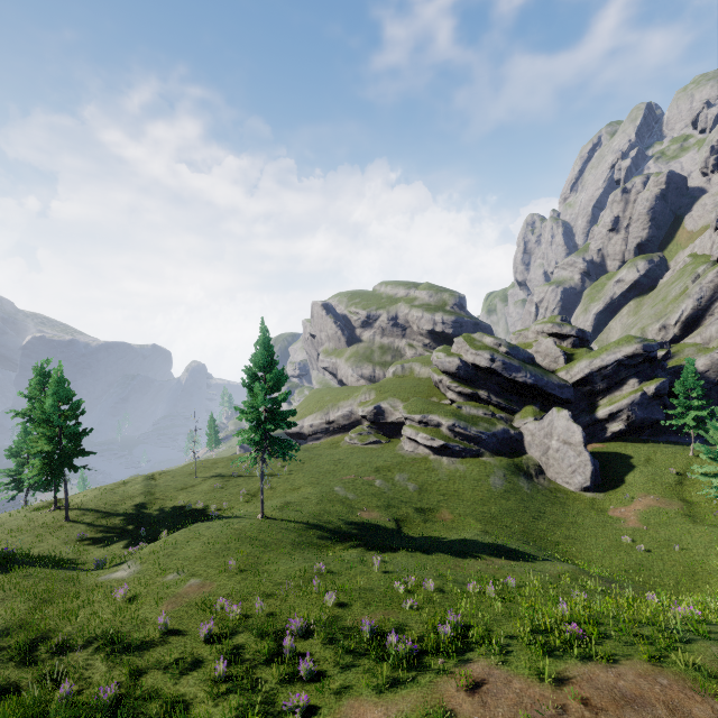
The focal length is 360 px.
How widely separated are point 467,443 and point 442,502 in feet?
36.6

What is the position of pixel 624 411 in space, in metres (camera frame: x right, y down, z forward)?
(33.21, 6.53, 44.94)

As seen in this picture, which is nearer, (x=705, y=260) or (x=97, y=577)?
(x=97, y=577)

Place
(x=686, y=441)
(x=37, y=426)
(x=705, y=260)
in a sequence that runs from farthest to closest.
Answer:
1. (x=705, y=260)
2. (x=686, y=441)
3. (x=37, y=426)

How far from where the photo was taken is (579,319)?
7962 centimetres

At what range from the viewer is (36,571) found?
1969 centimetres

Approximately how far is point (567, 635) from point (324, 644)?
8909mm

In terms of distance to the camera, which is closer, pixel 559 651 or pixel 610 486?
pixel 559 651

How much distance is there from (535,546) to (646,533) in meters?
10.5

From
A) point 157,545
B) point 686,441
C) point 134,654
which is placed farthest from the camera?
point 686,441

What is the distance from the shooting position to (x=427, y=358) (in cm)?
6669

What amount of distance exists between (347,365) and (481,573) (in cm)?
5590

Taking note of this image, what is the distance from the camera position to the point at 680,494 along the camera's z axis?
35.2 meters

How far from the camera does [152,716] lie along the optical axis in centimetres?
1130

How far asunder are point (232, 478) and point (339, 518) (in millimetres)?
16248

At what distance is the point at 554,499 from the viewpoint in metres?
37.7

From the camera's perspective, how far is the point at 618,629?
13922mm

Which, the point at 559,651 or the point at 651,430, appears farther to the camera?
the point at 651,430

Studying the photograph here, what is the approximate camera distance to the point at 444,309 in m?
75.2

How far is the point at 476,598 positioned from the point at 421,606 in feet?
10.3

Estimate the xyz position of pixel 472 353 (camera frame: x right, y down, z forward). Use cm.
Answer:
(1556, -69, 4906)

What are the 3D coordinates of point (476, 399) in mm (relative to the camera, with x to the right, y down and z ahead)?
(16471, 5753, 50438)

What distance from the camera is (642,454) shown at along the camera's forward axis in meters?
41.5
